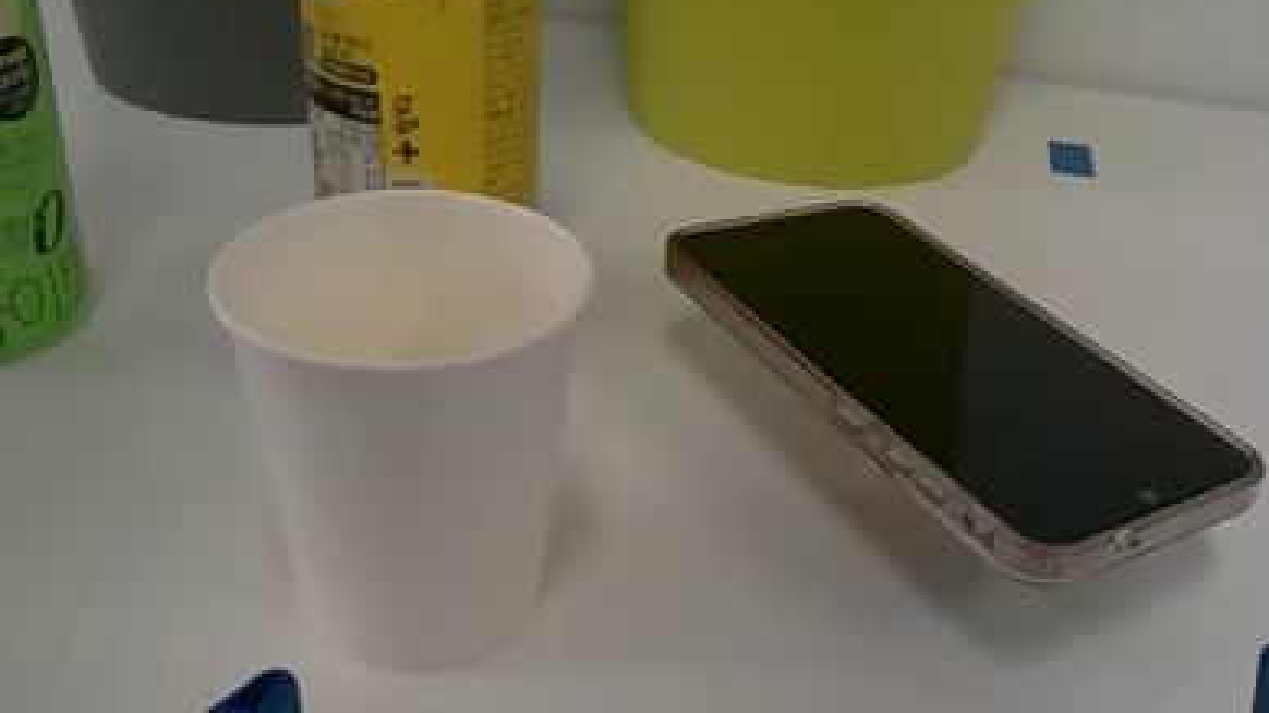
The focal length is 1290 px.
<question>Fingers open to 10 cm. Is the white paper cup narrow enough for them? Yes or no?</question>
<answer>Yes</answer>
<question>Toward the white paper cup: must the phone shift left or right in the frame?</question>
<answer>left</answer>
